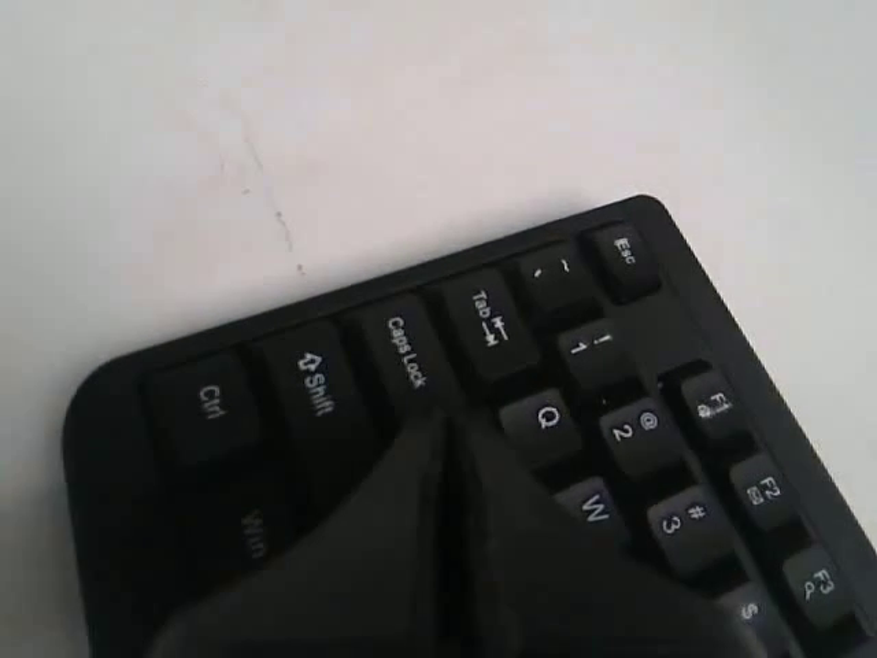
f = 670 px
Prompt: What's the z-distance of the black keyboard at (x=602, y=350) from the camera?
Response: From the look of it, the black keyboard at (x=602, y=350) is 14.3 cm from the camera.

